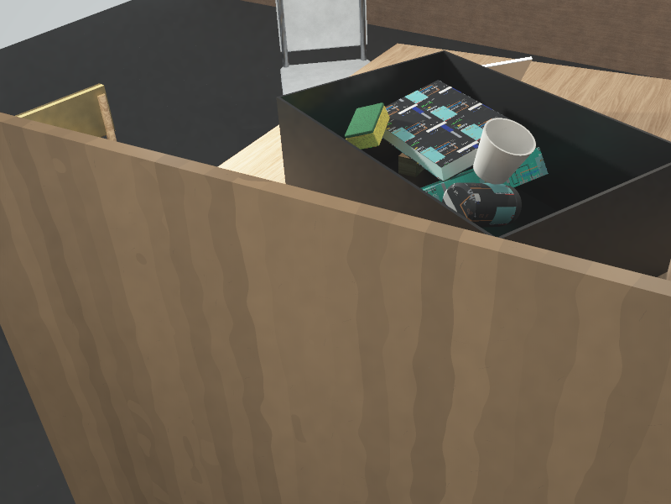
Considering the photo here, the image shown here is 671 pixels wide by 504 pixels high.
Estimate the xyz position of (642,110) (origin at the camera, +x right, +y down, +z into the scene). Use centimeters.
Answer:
(74.1, -34.2, 170.7)

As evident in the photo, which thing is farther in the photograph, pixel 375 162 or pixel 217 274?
pixel 375 162

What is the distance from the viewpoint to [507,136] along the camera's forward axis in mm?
1144

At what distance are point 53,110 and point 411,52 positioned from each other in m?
1.10

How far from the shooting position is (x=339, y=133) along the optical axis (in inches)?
56.48

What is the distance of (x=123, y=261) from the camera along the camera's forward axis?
896 millimetres

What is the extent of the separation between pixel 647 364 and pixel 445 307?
0.578ft

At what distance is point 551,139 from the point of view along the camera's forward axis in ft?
4.27

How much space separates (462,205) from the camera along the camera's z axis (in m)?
1.09

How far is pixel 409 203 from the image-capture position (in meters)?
1.04

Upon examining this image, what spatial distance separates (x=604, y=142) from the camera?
119.6 centimetres

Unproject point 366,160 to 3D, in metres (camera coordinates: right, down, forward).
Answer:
(0.048, -0.143, 1.112)

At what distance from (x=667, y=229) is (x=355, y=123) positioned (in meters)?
0.55

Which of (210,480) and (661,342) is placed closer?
(661,342)

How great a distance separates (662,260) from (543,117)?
336mm

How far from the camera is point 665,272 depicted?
1.18 metres

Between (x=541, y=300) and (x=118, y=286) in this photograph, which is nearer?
(x=541, y=300)
